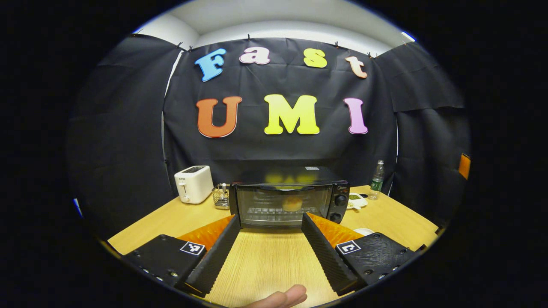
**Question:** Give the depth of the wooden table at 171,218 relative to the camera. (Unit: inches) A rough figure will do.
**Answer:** 14 inches.

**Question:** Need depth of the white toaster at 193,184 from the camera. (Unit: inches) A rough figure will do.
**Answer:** 19 inches.

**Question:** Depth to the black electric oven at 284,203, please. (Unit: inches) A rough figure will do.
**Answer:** 14 inches.

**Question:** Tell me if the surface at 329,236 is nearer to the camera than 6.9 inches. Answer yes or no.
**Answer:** Yes.

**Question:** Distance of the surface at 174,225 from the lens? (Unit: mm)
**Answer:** 319 millimetres.

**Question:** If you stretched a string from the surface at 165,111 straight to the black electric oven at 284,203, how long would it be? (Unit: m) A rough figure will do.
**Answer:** 1.00 metres.

